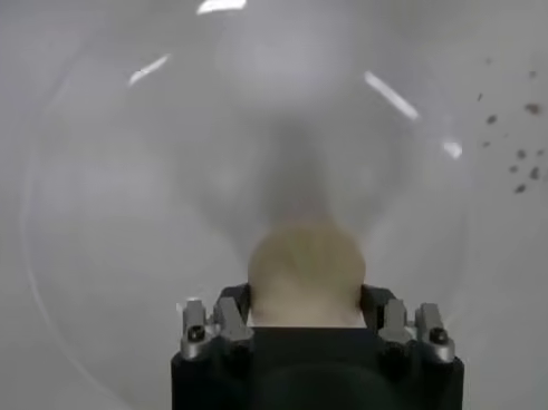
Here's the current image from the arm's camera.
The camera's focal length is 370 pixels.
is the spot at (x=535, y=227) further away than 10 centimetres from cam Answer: Yes.
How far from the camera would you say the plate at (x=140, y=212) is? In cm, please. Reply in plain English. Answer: The plate at (x=140, y=212) sits about 27.0 centimetres away.
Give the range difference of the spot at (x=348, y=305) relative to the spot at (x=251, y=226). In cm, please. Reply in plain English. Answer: -5.7 centimetres.
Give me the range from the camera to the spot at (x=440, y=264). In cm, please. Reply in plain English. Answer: I'd estimate 28.9 centimetres.
